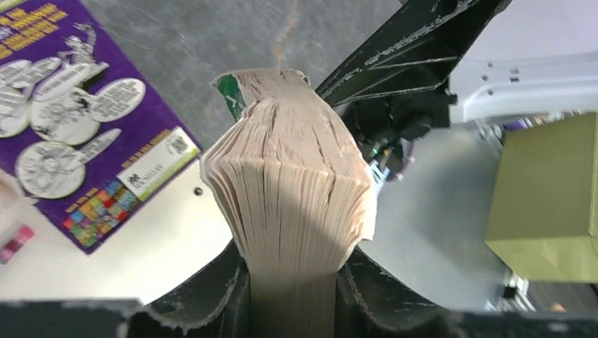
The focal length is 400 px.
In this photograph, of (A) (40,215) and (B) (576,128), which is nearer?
(A) (40,215)

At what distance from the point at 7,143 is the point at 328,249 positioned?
0.923ft

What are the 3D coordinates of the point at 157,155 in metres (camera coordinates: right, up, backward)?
(-0.120, 0.012, -0.339)

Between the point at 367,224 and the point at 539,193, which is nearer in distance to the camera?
the point at 367,224

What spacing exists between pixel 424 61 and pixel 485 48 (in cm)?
62.3

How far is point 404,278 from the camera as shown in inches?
23.20

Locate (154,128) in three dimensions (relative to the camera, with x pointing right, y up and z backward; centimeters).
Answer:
(-12.2, 3.4, -34.0)

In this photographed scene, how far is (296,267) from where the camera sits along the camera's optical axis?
0.10 meters

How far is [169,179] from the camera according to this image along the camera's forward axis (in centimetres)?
34.2

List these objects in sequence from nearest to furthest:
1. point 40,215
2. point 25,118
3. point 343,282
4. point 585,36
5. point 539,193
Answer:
point 343,282 → point 25,118 → point 40,215 → point 585,36 → point 539,193

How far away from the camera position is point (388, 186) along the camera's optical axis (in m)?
0.60

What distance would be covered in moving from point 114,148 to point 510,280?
77.4 centimetres

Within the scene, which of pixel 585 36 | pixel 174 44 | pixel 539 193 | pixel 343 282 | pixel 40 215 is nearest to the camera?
pixel 343 282

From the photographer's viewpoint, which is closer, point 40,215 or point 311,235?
point 311,235

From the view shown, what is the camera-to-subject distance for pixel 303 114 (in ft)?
0.41

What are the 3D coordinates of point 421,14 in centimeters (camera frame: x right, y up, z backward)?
(5.2, 6.6, -17.2)

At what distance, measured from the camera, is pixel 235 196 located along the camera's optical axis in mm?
103

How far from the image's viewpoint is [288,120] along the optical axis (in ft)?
0.39

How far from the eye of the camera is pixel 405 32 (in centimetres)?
17.6

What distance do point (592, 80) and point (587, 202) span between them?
31.5cm

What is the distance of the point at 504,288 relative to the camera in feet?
2.52

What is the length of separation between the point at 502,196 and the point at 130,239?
0.69 meters

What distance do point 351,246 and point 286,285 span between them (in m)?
0.03
